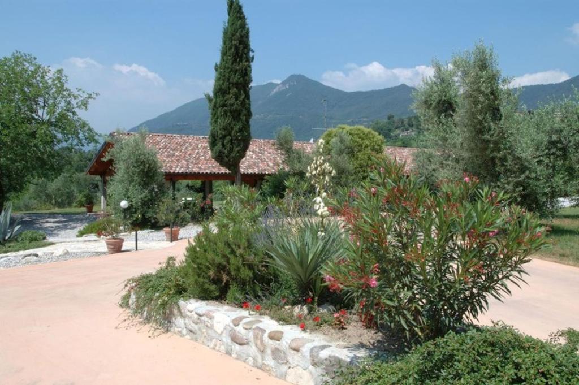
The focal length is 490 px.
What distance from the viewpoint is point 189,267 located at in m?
6.09

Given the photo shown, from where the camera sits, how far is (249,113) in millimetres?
21719

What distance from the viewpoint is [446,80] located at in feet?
60.8

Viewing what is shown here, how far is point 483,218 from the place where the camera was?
11.4ft

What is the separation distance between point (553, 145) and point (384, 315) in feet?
45.4

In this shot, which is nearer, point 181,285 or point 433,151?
point 181,285

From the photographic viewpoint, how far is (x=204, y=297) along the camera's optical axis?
609 cm

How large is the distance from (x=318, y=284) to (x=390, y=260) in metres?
1.81

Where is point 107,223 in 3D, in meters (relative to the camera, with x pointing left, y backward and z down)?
(5.07, -13.59, 0.87)

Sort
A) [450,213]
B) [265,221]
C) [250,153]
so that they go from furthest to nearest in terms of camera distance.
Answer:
[250,153]
[265,221]
[450,213]

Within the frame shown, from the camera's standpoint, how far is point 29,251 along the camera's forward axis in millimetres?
13797

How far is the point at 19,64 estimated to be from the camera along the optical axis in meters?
25.3

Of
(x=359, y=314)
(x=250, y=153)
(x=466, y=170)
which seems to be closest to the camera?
(x=359, y=314)

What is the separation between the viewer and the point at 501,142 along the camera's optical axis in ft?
49.8

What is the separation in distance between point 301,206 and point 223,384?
2.99m

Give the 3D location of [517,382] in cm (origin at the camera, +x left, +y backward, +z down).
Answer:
(-152, -324, 126)

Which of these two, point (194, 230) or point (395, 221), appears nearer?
point (395, 221)

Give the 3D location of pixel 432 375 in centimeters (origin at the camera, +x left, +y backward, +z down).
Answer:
(-101, -344, 129)

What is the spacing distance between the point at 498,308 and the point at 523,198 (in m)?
9.83

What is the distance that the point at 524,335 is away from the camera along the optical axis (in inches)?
159

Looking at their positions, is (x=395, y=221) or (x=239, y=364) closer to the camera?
(x=395, y=221)

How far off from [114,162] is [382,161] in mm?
19922

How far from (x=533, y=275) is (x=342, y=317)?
6.54 metres
